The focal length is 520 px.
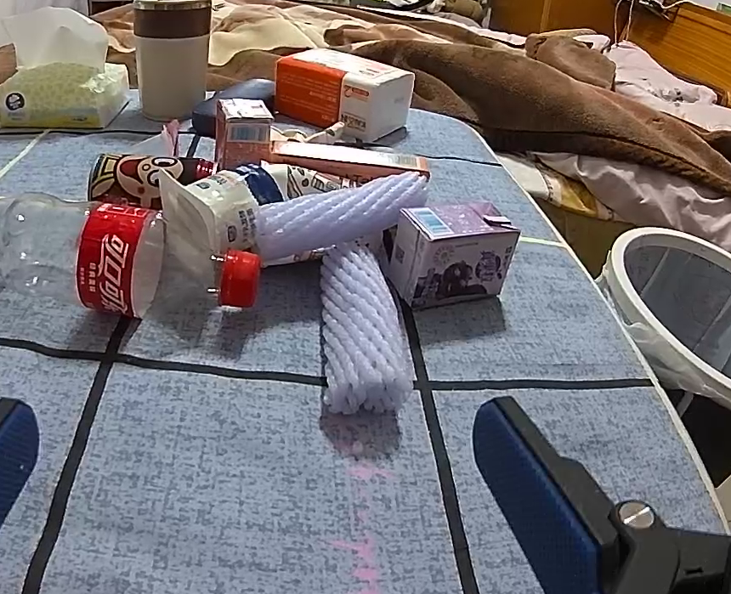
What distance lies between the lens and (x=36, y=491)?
17.2 cm

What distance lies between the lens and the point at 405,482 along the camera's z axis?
0.220 meters

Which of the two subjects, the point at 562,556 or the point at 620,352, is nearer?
the point at 562,556

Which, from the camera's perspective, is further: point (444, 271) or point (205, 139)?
point (205, 139)

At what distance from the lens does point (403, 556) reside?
0.626 ft

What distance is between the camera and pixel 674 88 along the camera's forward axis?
1.373m

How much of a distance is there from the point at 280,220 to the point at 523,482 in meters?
0.218

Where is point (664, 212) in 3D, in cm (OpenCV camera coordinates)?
(52.5, -12.9, 79.4)

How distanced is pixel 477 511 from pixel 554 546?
0.142 meters

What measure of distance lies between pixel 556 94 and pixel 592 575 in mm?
888

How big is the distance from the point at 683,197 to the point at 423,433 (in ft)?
2.637

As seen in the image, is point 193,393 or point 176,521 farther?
point 193,393

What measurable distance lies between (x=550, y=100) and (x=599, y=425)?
706 mm

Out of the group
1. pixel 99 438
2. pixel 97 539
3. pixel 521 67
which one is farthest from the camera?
pixel 521 67

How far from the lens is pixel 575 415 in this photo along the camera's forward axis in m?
0.266

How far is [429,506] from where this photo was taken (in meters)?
0.212

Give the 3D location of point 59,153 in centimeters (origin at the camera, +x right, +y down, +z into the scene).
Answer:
(-28.1, -13.2, 41.3)

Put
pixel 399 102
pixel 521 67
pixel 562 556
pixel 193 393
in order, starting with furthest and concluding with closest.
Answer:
pixel 521 67, pixel 399 102, pixel 193 393, pixel 562 556

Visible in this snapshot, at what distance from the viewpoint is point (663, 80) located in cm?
142.9

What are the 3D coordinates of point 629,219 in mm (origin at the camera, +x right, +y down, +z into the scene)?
(466, -121, 824)

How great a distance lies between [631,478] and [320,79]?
461 millimetres

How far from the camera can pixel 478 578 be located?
0.186 m

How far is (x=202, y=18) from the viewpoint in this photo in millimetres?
467
